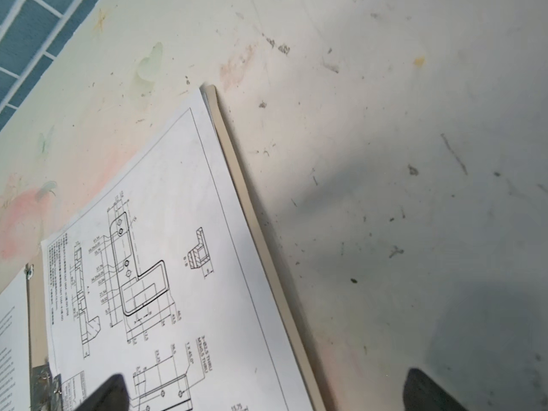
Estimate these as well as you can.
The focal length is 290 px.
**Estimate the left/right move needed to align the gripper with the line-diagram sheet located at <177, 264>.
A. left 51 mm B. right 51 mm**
A

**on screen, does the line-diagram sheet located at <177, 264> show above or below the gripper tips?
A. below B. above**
B

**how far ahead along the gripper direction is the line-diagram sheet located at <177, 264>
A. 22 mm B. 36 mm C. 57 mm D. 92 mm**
D

